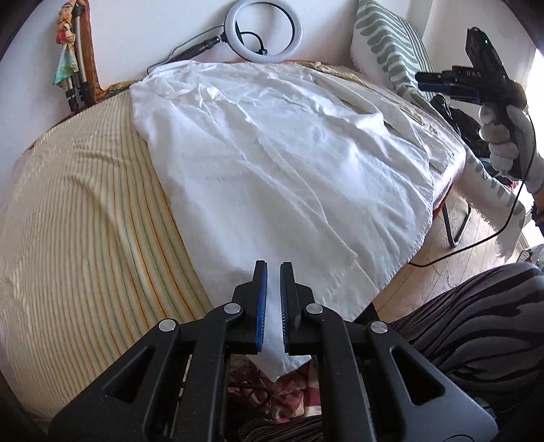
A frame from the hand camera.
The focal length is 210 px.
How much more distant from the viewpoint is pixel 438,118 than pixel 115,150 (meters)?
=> About 0.274 m.
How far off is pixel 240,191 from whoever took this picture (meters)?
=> Looks like 0.171 m.
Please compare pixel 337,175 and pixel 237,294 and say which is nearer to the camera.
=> Pixel 237,294 is in front.
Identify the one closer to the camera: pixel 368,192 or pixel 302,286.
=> It's pixel 302,286.
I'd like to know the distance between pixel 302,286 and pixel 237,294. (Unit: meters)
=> Looks like 0.031 m.
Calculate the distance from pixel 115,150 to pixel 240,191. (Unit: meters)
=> Roughly 0.193 m.
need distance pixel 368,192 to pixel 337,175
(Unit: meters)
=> Around 0.038 m, point to point.
